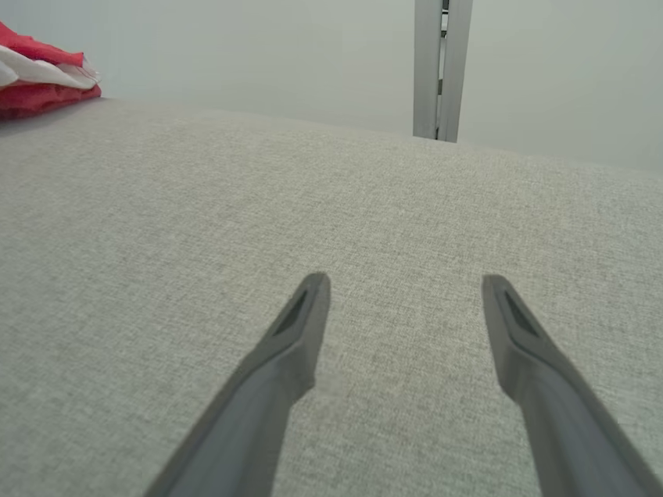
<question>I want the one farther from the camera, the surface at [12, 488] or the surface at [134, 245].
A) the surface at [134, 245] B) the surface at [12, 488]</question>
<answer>A) the surface at [134, 245]</answer>
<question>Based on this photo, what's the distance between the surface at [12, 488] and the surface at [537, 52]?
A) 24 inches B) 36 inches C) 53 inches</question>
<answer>A) 24 inches</answer>
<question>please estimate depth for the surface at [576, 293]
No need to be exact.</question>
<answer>6 inches</answer>
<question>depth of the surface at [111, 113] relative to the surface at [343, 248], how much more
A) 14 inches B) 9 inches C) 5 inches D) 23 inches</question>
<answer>B) 9 inches</answer>
